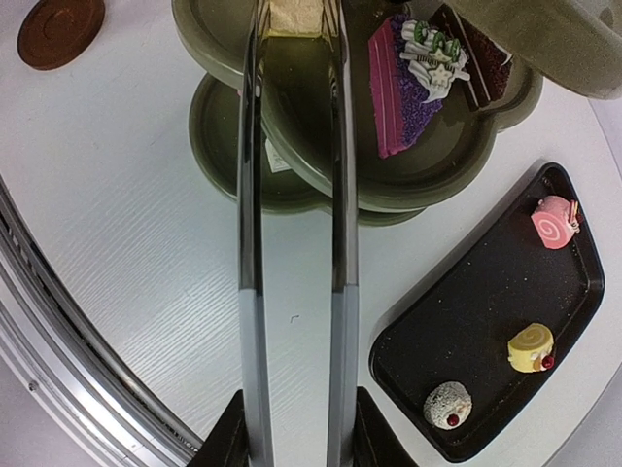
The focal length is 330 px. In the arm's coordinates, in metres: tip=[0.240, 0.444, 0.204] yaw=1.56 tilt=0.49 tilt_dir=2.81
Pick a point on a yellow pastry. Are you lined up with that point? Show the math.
Yellow pastry: pixel (530, 349)
Spot straight below the gripper: (265, 292)
Error right in the image ≈ 0.291 m
Error up in the image ≈ -0.086 m
Image right, in the arm's axes = (cos(yaw), sin(yaw)) = (cos(1.56), sin(1.56)) = (0.011, 1.000)
Image up, in the arm's axes = (-sin(yaw), cos(yaw)) = (-1.000, 0.011)
Move = error right × image right + error up × image up = 0.291 × (0.011, 1.000) + (-0.086) × (-1.000, 0.011) = (0.089, 0.290) m
Goal = tip + move = (0.240, 0.444) + (0.089, 0.290) = (0.329, 0.734) m
Distance to move = √(0.089² + 0.290²) = 0.303 m
Lined up (within 0.02 m)? 0.303 ≥ 0.02, so no
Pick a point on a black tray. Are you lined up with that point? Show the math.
Black tray: pixel (510, 284)
Spot straight below the gripper: (265, 292)
Error right in the image ≈ 0.282 m
Error up in the image ≈ -0.012 m (measured in the arm's xy plane; from this camera angle, the point appears above the landing spot)
Image right, in the arm's axes = (cos(yaw), sin(yaw)) = (cos(1.56), sin(1.56)) = (0.011, 1.000)
Image up, in the arm's axes = (-sin(yaw), cos(yaw)) = (-1.000, 0.011)
Move = error right × image right + error up × image up = 0.282 × (0.011, 1.000) + (-0.012) × (-1.000, 0.011) = (0.015, 0.282) m
Goal = tip + move = (0.240, 0.444) + (0.015, 0.282) = (0.255, 0.726) m
Distance to move = √(0.015² + 0.282²) = 0.282 m
Lined up (within 0.02 m)? 0.282 ≥ 0.02, so no
